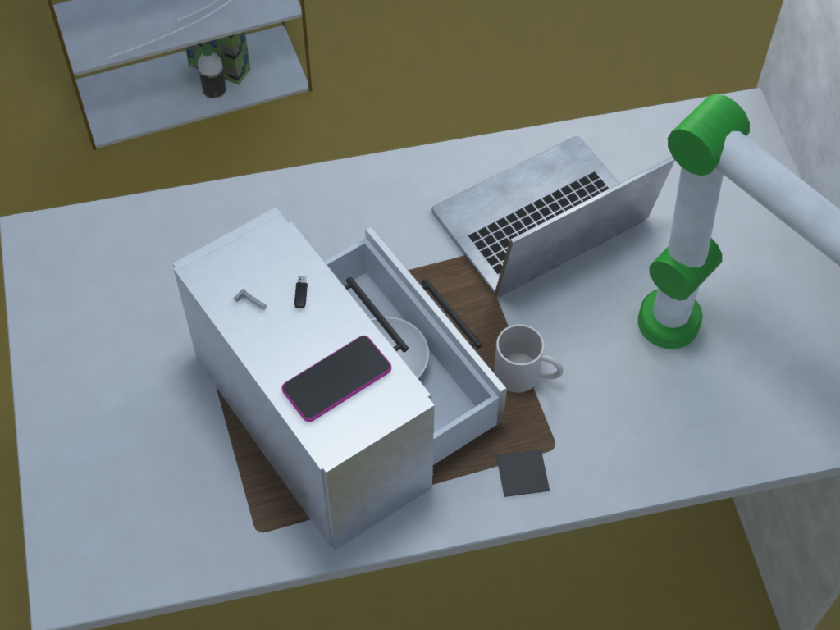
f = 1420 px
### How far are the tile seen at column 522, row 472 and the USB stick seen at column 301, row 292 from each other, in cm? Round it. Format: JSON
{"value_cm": 46}

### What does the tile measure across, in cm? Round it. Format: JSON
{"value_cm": 7}

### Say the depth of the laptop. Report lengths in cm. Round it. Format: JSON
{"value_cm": 245}

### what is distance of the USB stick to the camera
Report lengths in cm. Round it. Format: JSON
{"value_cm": 203}

